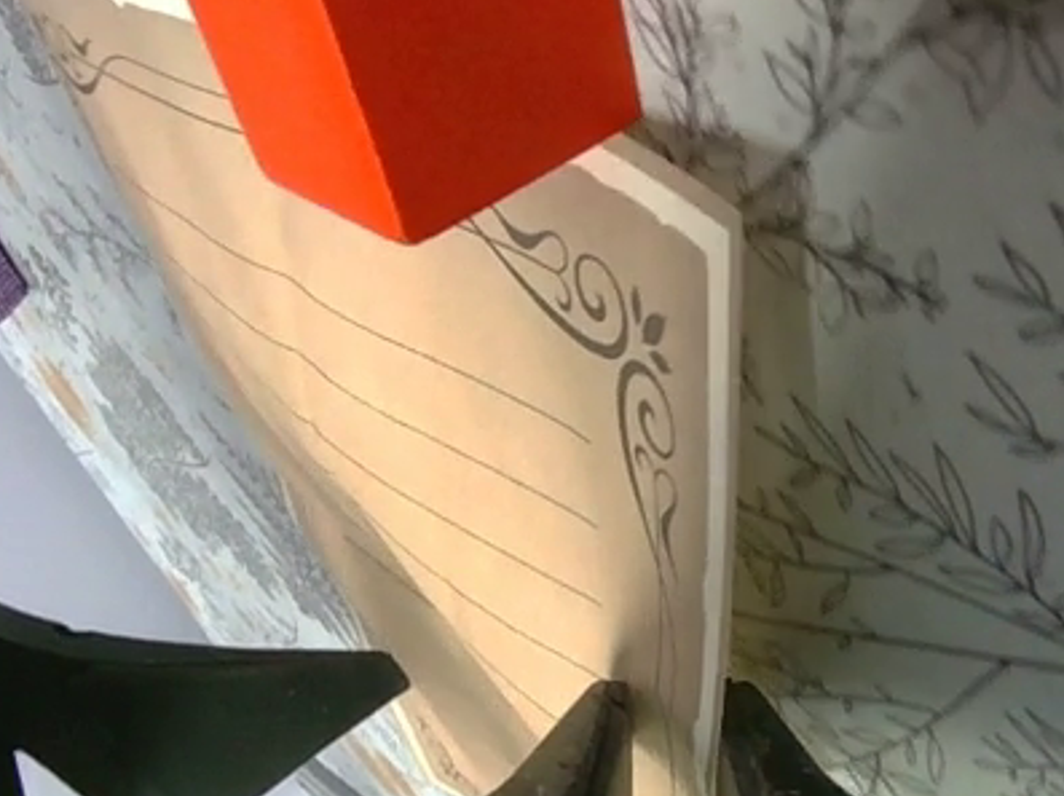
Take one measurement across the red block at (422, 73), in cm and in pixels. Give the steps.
Actual size ≈ 3.4 cm
Opposite edges: (221, 73), (633, 73)
Size in the image = 633 − 221 = 412 px
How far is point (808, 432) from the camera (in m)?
0.109
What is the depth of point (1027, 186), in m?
0.074
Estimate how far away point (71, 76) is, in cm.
20.8
